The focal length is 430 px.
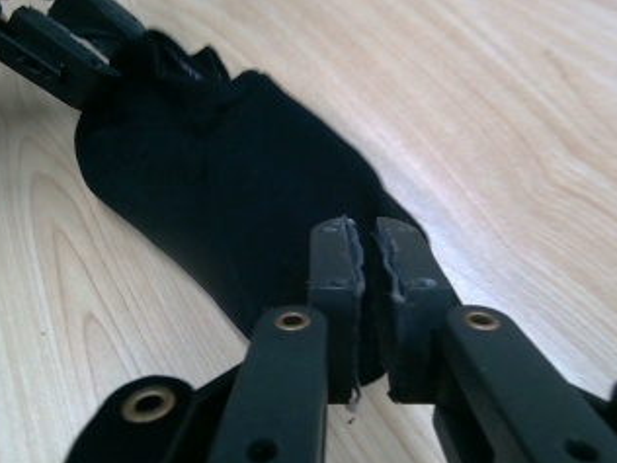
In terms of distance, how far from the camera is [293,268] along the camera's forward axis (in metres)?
0.158

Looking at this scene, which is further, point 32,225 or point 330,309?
point 32,225

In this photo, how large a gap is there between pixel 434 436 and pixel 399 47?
0.170 meters

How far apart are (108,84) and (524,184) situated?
0.192 meters

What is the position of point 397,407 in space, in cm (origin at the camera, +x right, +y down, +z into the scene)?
(2.9, 5.6, 13.5)

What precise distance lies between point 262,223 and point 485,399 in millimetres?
124

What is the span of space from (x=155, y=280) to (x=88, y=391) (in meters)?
0.047

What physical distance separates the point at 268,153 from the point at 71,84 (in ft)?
0.333

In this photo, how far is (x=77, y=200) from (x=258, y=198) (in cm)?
9.4

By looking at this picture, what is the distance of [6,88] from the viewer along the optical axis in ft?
0.834

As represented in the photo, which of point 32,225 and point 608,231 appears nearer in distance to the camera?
point 608,231

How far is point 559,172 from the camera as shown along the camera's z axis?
157mm

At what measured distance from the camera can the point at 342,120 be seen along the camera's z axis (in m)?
0.191

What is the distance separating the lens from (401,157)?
176mm

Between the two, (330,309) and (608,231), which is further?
(608,231)

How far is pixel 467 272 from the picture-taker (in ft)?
0.488

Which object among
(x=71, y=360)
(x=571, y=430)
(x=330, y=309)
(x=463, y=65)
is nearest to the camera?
(x=571, y=430)

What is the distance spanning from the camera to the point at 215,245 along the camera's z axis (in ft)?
0.560

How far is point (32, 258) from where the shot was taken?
19.4 centimetres

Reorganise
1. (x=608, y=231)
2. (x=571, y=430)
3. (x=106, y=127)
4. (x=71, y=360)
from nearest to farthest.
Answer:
(x=571, y=430), (x=608, y=231), (x=71, y=360), (x=106, y=127)

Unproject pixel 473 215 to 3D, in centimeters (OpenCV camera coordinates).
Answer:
(6.2, -0.6, 15.8)

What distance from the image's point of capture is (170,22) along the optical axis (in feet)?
0.818

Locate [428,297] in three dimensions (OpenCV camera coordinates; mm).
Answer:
(21, 12, 74)
